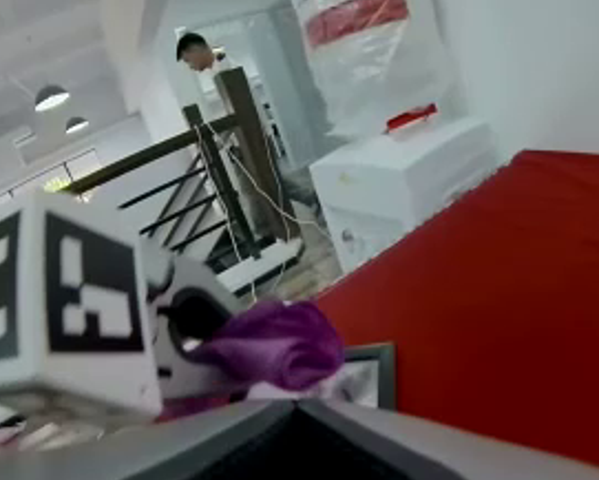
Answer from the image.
Q: Estimate the camera's range to the cloth seen at [264, 341]. Use m.
A: Approximately 0.21 meters
Q: Estimate how far the point at [440, 383] lies from the point at [394, 27] in the physical scene. Use m.
A: Approximately 0.54 meters
Q: Which one is deeper in the image, the point at [188, 228] or the point at [491, 100]?
A: The point at [188, 228]
Q: For this image, is the camera closer to the point at [394, 27] or not, when compared with the point at [169, 231]?
A: Yes
Q: between the point at [226, 124] and the point at [440, 383] which is further from camera
A: The point at [226, 124]
